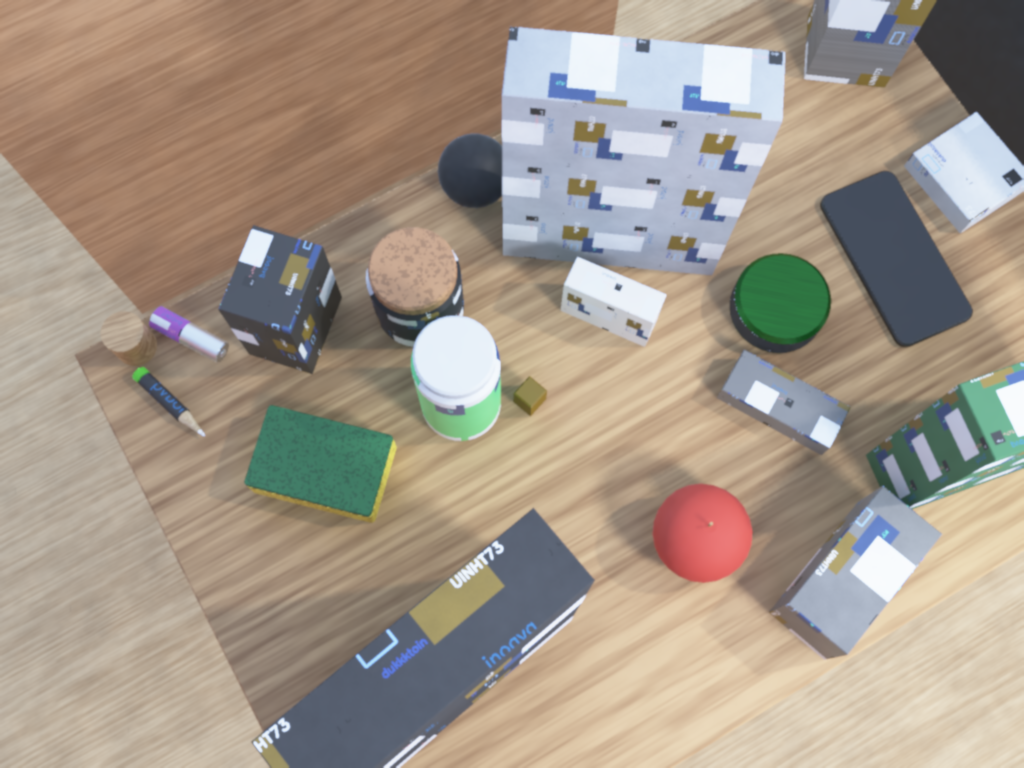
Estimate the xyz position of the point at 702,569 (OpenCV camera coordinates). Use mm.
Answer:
(153, 149, 966)

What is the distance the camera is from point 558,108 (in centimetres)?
83.3

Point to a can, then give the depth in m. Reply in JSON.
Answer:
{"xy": [780, 303], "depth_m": 1.055}

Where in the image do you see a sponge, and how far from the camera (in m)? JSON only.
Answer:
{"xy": [321, 463], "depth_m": 1.012}

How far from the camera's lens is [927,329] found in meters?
1.077

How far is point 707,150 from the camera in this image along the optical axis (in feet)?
2.854

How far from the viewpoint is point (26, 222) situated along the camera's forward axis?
193.9 cm

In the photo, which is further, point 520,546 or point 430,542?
point 430,542

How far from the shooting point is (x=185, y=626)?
5.793 feet

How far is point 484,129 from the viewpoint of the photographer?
1.960 metres

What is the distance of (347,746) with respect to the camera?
707 millimetres

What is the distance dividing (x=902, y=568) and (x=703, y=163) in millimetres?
357

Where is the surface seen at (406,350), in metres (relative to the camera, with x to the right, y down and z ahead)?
(-0.094, -0.030, 1.078)

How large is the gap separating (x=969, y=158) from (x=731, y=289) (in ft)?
0.818

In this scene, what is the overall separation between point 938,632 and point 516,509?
991 mm

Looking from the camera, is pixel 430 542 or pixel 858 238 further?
pixel 858 238

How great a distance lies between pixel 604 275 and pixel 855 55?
325mm

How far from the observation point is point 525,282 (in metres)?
1.097

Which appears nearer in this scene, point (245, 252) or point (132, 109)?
point (245, 252)
